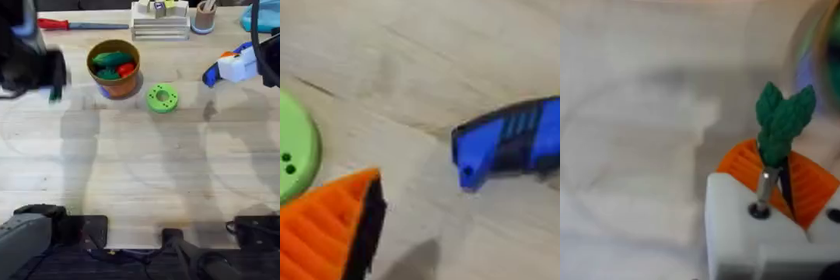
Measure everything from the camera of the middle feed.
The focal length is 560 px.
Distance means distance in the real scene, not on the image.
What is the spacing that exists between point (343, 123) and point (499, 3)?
15.5 cm

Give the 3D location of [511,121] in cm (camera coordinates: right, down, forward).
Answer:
(6.2, -1.3, 37.4)

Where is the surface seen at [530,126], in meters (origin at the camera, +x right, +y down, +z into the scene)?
(0.074, -0.009, 0.372)

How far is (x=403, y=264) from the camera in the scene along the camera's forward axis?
0.380 m

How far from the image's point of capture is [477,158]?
14.45 inches

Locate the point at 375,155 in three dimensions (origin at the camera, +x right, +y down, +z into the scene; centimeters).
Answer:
(-3.0, 1.1, 40.3)

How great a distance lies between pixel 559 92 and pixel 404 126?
0.121m

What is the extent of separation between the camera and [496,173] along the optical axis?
38.2 centimetres

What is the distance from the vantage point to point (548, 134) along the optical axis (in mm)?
368

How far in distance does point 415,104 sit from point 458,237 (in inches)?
4.03

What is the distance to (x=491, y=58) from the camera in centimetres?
42.9

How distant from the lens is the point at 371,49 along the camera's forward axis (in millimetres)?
428

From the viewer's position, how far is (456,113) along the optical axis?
41.5cm

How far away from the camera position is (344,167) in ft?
1.311

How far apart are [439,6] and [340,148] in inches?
5.36

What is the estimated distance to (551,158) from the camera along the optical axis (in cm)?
37.6
